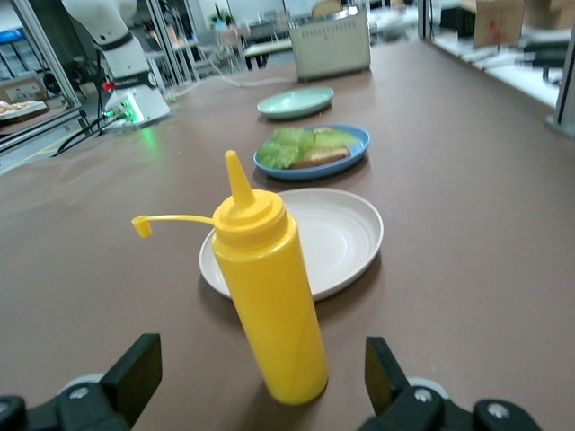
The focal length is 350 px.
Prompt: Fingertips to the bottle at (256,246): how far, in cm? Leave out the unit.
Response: 5

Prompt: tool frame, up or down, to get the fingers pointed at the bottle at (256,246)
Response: up

